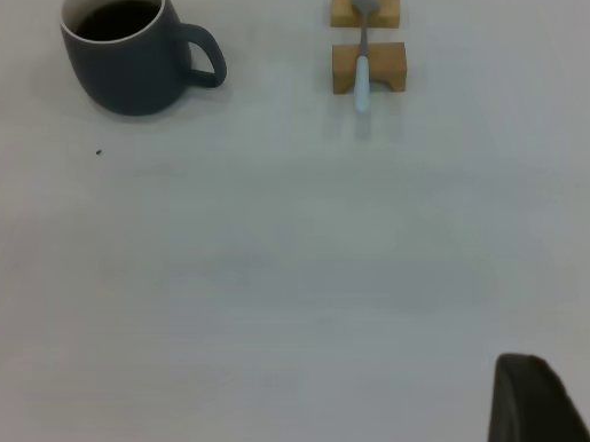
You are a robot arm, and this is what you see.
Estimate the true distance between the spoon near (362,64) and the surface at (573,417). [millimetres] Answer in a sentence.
That's roughly 476 mm.
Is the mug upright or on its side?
Upright
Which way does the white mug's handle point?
The mug is dark grey, not white, and its handle points to the right.
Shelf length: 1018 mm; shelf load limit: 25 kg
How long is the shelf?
The shelf is 1018 mm long.
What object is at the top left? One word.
Mug
